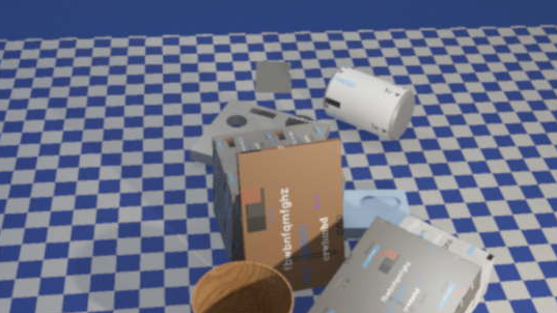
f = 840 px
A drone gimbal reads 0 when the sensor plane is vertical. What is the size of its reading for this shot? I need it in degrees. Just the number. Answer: 39
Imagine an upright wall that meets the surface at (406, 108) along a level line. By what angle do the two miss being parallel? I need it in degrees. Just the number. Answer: 1
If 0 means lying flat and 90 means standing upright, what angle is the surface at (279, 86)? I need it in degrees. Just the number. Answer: 0
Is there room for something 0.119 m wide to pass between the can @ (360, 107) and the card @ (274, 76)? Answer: no
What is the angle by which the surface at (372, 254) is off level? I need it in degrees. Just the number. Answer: 16
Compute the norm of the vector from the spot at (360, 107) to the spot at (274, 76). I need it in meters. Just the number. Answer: 0.194
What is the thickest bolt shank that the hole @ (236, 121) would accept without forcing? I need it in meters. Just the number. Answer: 0.029
